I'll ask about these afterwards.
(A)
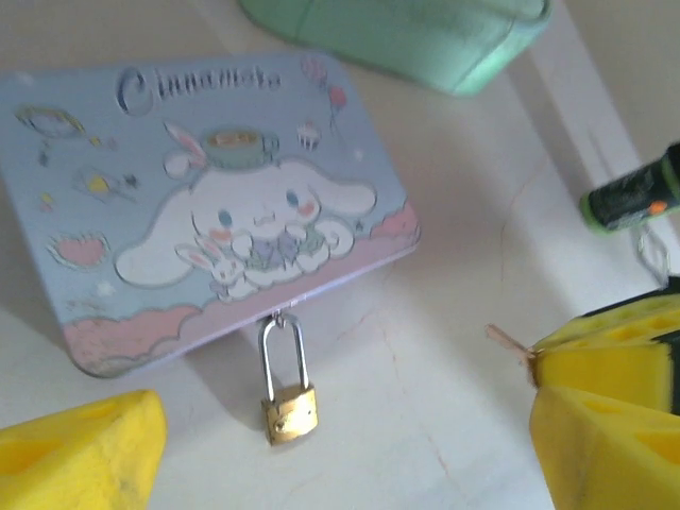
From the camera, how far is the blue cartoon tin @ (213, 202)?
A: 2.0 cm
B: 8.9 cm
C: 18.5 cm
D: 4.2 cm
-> C
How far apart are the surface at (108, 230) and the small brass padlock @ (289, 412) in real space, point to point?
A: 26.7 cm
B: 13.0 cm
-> B
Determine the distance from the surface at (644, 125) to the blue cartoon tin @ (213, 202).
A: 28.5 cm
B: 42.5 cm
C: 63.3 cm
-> C
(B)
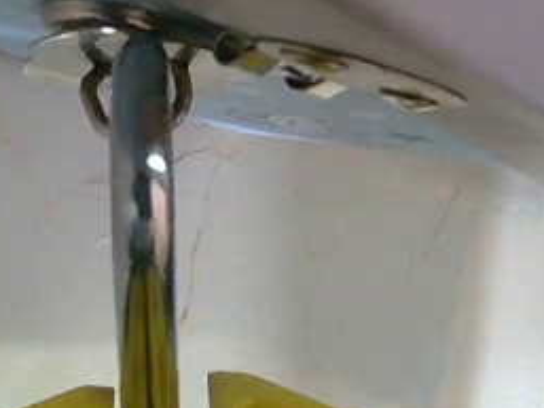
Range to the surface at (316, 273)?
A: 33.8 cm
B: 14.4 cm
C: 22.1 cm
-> C
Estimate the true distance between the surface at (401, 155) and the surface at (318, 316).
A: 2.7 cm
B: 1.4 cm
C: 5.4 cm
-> C
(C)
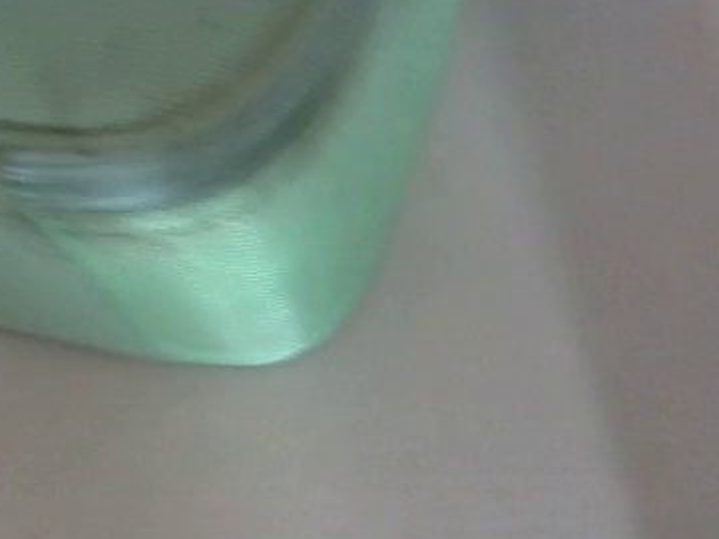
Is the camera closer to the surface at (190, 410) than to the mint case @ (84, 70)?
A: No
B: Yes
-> A
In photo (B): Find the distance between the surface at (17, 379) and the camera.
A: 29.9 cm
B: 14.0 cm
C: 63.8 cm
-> B
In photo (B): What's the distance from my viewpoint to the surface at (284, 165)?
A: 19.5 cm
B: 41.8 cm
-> A
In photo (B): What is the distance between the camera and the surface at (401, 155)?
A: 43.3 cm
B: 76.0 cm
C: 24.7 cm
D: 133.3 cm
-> C
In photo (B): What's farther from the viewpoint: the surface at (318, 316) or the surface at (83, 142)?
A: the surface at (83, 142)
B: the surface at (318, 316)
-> B
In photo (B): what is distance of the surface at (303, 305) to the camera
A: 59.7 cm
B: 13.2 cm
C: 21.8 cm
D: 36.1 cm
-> C
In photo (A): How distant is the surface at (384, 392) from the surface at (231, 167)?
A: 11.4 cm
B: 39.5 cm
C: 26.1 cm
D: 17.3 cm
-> D
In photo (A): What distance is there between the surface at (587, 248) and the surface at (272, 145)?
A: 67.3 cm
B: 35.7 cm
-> B
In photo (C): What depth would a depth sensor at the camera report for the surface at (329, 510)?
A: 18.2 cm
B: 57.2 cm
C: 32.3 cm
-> A
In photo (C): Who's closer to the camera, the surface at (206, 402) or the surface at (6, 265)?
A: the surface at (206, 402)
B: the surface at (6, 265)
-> B
